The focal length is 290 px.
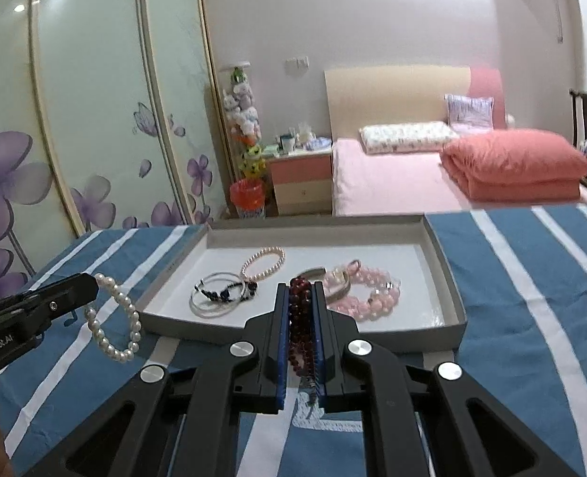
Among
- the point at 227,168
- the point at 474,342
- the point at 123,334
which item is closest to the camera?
the point at 474,342

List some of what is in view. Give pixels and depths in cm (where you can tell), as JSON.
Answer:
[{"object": "pearl bracelet", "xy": [114, 323]}, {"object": "dark red bead bracelet", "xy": [301, 318]}, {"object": "tray", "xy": [447, 281], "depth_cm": 26.2}]

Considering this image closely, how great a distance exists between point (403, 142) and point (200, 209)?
55.08 inches

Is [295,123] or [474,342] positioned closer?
[474,342]

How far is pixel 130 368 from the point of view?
9.68 inches

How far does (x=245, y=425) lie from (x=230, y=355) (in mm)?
166

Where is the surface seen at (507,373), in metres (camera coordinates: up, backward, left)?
(-0.118, -0.177, -0.179)

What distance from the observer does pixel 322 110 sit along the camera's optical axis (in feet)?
6.902

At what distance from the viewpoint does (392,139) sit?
5.577ft

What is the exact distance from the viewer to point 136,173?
1.276 m

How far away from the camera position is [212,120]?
208.3 centimetres

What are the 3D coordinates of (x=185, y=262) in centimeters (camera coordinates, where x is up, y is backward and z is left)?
(-3.5, -38.3, 14.9)

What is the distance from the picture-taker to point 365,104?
197.0 centimetres

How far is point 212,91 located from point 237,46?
41.8cm

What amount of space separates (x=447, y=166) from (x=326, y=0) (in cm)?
155.2

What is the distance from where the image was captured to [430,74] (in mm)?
1769

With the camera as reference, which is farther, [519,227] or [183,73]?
[183,73]

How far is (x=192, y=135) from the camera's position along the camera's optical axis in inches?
70.21
